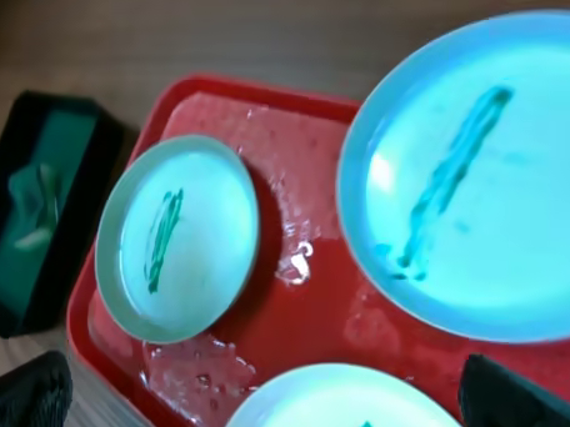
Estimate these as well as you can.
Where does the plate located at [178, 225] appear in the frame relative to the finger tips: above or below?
In the frame, the plate located at [178, 225] is above the finger tips.
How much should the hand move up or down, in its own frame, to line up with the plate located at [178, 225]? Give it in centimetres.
For the arm to point straight at the plate located at [178, 225], its up/down shift in gripper coordinates is 8.5 cm down.
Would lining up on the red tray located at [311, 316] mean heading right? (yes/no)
yes
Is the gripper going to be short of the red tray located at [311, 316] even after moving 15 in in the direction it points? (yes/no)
no
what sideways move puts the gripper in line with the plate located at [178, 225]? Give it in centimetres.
Best guess: 8.1 cm left.
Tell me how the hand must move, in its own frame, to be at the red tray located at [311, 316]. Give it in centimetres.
You'd move 3.3 cm right, 11.1 cm down and 16.6 cm forward.
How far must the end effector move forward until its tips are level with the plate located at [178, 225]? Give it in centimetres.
Looks like 26.5 cm.
